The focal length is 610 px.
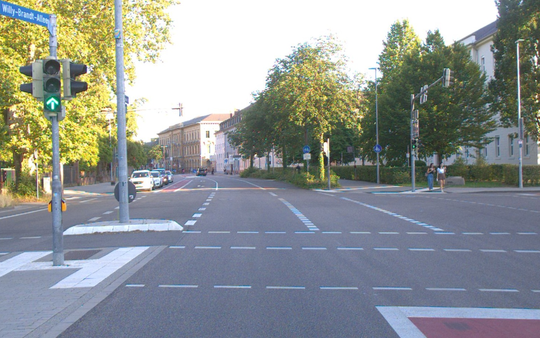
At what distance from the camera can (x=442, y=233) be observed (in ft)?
48.6

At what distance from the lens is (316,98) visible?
133 ft

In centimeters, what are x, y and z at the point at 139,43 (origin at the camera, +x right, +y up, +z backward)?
(-872, 797, -4028)

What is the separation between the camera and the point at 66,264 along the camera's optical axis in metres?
9.86

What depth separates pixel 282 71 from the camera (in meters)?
50.6

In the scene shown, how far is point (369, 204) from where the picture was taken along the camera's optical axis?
2512cm

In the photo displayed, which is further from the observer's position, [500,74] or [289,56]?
[289,56]

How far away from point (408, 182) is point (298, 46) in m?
15.0

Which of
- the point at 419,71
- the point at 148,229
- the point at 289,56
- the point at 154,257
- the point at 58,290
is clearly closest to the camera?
the point at 58,290

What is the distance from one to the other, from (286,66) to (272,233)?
124 feet

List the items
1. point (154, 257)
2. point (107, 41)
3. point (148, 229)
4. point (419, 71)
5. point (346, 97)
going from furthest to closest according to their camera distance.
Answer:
point (419, 71) > point (346, 97) > point (107, 41) > point (148, 229) > point (154, 257)

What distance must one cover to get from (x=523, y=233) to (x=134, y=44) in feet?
94.5

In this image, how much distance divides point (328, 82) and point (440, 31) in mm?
11920

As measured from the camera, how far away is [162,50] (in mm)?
41820

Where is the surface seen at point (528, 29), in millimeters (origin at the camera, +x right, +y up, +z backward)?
(17156, 8786, -40500)

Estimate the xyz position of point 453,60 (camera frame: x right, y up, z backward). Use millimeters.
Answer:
(13778, 7793, -45751)

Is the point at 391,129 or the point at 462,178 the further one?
the point at 391,129

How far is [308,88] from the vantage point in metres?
40.6

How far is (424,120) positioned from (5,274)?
128 ft

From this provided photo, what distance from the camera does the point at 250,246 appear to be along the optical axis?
1223 centimetres

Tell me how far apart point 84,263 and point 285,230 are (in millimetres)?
6581

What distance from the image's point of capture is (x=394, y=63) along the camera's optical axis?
5419 cm

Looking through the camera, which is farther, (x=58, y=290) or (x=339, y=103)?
(x=339, y=103)
